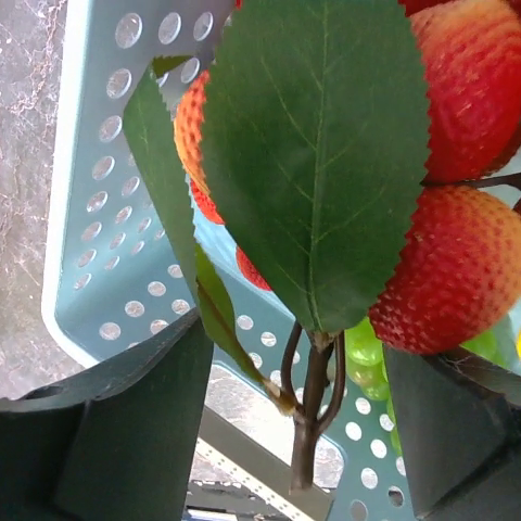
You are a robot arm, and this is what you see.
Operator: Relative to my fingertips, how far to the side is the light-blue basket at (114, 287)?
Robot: Left by 8.3 centimetres.
